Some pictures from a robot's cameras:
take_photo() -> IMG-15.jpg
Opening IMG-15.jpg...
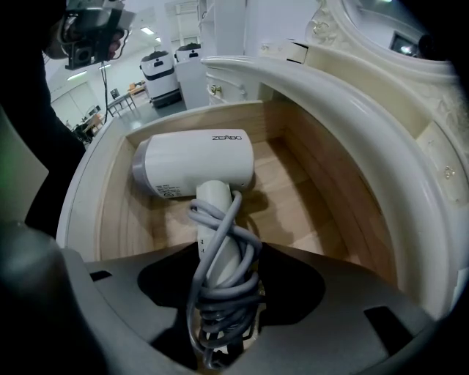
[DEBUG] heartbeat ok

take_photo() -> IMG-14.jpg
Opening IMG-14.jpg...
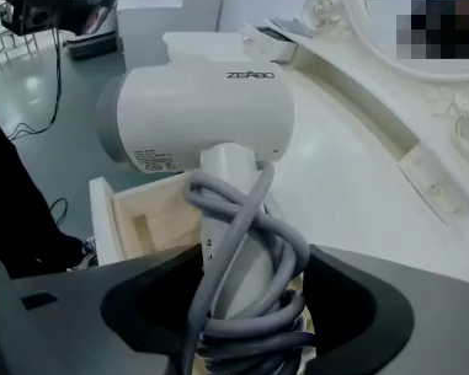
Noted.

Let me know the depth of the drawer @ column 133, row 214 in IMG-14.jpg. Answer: Roughly 11 in
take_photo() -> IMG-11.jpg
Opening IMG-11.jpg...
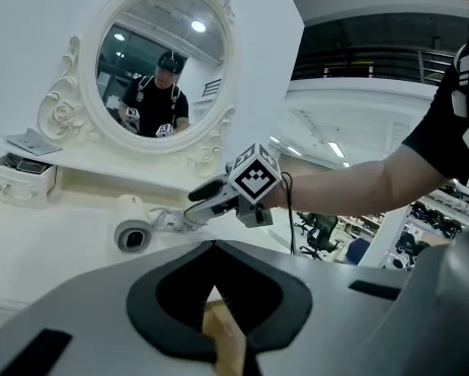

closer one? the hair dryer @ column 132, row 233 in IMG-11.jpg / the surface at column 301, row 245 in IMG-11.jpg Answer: The hair dryer @ column 132, row 233 in IMG-11.jpg
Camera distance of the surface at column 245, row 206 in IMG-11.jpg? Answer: Roughly 11 in
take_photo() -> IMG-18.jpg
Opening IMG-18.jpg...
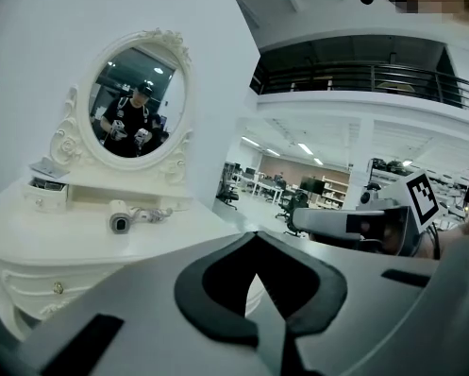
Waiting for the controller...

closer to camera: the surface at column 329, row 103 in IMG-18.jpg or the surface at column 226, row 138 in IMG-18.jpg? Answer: The surface at column 226, row 138 in IMG-18.jpg
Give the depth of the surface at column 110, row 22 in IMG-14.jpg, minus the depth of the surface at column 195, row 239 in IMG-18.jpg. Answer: 33 in
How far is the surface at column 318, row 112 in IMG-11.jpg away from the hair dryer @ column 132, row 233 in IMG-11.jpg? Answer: Roughly 155 in
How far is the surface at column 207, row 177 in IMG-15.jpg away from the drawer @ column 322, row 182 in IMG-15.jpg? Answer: Roughly 7 in
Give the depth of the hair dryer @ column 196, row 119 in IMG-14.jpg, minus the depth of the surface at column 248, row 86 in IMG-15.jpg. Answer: -2 in
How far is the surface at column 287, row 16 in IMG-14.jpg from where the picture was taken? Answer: Roughly 19 in
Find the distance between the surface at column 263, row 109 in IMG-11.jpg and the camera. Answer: Roughly 28 in
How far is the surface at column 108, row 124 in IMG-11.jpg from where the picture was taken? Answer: Roughly 13 in
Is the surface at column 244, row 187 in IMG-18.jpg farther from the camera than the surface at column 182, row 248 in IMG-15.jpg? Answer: Yes
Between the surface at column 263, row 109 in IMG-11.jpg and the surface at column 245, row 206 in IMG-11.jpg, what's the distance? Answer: Roughly 24 in
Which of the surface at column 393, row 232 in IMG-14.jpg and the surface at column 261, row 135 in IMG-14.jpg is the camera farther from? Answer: The surface at column 393, row 232 in IMG-14.jpg
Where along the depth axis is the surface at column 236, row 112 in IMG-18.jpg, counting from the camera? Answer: Roughly 38 in
